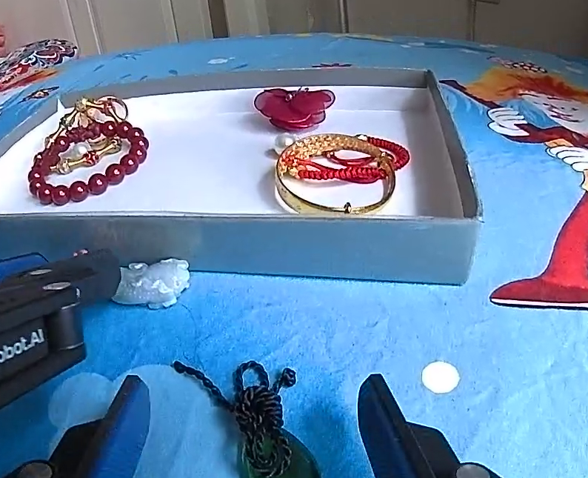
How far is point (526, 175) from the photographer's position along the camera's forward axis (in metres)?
0.235

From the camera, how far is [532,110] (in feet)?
0.995

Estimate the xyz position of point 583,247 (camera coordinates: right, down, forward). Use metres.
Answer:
(0.137, 0.001, 0.185)

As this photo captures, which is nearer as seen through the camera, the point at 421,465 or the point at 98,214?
the point at 421,465

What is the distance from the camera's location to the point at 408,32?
0.752 metres

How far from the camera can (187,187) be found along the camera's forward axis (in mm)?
241

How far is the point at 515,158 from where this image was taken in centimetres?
24.8

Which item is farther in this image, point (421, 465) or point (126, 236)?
point (126, 236)

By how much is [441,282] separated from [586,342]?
6.4 centimetres

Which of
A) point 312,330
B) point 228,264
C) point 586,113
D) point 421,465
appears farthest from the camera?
point 586,113

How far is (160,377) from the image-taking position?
0.148 metres

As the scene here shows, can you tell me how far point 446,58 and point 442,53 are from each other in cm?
1.7

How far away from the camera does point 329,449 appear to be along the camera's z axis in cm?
12.4

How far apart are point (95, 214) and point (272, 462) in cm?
12.3

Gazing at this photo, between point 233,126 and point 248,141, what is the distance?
27 millimetres

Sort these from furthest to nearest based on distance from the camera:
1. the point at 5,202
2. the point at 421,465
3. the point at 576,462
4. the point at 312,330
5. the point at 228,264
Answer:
the point at 5,202 → the point at 228,264 → the point at 312,330 → the point at 576,462 → the point at 421,465

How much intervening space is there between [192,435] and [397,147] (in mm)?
183

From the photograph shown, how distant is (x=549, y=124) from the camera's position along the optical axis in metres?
0.286

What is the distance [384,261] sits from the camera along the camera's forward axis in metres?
0.170

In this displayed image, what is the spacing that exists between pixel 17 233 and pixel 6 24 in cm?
123.0

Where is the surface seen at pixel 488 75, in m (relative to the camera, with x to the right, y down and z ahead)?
(0.176, -0.148, 0.367)

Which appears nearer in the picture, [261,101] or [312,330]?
[312,330]

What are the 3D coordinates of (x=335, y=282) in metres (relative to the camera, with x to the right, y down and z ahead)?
(0.017, 0.017, 0.179)
